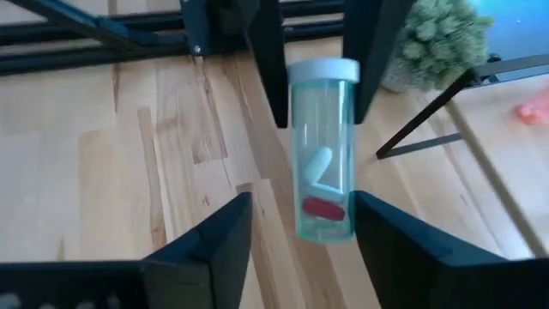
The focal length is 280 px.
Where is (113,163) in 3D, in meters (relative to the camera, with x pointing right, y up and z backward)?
(-0.205, -0.011, -0.341)

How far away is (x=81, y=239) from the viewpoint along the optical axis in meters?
0.301

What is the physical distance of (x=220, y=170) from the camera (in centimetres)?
35.6

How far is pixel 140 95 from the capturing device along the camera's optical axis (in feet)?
1.264

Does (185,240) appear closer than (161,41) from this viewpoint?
Yes

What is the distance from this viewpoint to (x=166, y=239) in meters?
0.313

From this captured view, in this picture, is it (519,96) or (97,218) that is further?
(97,218)

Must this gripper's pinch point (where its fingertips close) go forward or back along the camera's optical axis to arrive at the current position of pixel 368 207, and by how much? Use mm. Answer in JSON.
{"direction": "back", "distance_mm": 19}

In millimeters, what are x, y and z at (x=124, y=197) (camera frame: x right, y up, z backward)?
(-183, -51, -325)

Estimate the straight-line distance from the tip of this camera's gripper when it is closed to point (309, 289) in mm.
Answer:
244

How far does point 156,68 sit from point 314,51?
0.250 metres

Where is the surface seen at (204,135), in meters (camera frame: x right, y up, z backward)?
(-0.101, 0.026, -0.373)

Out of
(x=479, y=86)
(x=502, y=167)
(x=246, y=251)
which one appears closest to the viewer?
(x=246, y=251)

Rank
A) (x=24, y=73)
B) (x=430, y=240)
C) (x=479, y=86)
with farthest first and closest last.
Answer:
(x=24, y=73), (x=479, y=86), (x=430, y=240)

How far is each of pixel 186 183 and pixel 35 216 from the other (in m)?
0.163

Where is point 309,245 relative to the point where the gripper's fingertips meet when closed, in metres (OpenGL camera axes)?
(0.025, -0.090, -0.222)

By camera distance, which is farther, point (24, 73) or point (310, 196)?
point (24, 73)

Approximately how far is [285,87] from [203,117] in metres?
0.304

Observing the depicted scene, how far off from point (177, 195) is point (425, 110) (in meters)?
0.294

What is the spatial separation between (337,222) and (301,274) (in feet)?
0.793

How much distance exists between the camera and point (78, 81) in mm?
381

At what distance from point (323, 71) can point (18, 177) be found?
0.392 metres

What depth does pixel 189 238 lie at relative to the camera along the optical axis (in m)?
0.068

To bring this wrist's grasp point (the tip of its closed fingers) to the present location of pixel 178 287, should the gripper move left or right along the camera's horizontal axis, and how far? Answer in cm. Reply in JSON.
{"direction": "left", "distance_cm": 2.7}

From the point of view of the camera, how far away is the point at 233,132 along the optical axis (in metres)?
0.381

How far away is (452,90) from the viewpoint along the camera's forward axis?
252 mm

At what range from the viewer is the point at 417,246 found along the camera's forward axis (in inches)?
2.55
